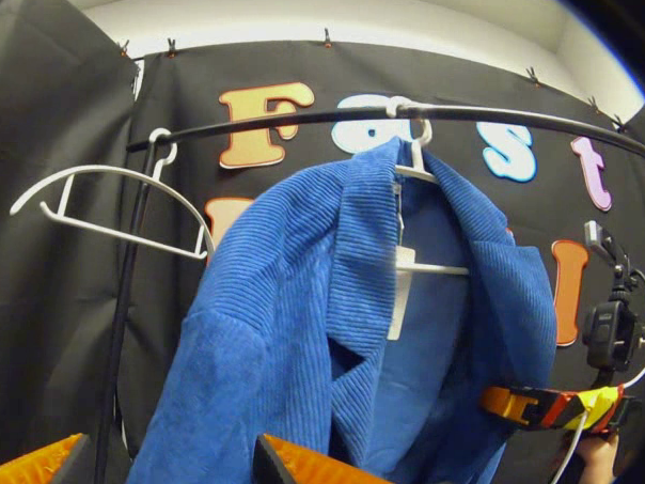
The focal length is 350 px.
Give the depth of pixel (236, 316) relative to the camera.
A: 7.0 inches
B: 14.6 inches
A
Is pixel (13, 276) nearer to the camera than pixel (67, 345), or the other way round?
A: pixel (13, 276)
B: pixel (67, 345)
A
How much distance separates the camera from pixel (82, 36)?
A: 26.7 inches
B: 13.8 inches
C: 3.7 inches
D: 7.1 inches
A
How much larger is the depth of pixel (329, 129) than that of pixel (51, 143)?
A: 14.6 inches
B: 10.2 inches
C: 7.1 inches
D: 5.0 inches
B
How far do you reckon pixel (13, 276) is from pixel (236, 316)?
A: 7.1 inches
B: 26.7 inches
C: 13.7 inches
B
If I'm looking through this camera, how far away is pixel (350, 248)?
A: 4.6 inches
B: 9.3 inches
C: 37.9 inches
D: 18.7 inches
B
